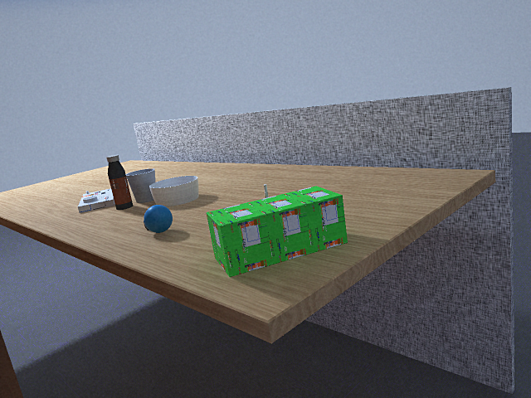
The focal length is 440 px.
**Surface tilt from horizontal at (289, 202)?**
Approximately 0 degrees

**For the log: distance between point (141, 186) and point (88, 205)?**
Approximately 157 millimetres

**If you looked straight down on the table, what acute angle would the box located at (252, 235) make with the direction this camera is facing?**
Approximately 72 degrees

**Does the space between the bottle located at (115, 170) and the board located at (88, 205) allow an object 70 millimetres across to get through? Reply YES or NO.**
NO

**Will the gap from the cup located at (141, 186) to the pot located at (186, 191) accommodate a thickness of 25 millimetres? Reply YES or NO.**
NO

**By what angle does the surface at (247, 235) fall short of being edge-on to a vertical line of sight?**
Approximately 0 degrees

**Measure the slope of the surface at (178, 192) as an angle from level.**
Approximately 84 degrees

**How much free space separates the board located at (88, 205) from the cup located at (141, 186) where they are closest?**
Approximately 57 millimetres

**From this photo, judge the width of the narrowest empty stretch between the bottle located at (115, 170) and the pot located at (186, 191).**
Approximately 60 millimetres

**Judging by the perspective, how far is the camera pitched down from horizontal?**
Approximately 14 degrees

